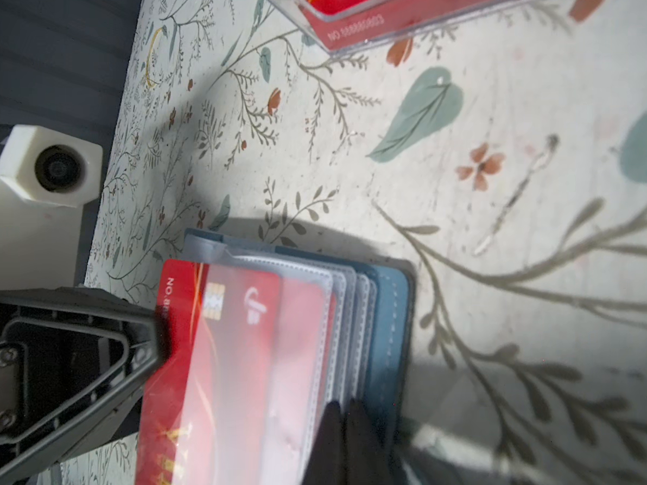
Should the gripper be moved down or up in the picture so that it moves away from the card holder near [391, 326]?
Down.

Does shifting the red credit card near [195, 376] leftward increase its distance from the gripper?
Yes.

quick one: does the card holder near [391, 326] move right or left to get to the red credit card near [195, 376]?
Left.

